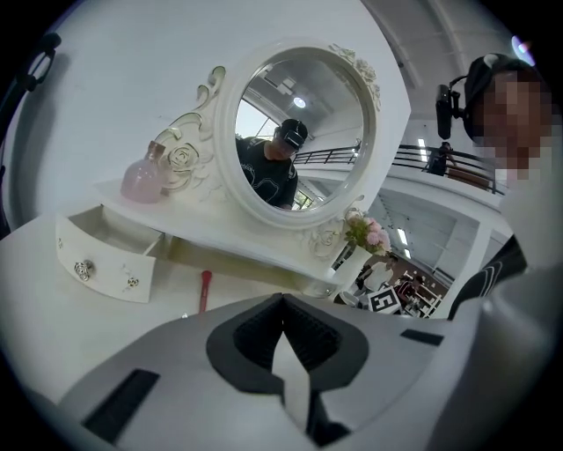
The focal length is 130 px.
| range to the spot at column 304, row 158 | 208.9 in |
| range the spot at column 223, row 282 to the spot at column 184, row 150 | 11.8 in |
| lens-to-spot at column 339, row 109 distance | 142.0 in |
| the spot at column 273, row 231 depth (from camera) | 15.5 in |
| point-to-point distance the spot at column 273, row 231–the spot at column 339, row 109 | 223.0 in |
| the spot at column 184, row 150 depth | 8.7 in |
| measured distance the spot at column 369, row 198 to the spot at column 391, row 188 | 97.4 in |
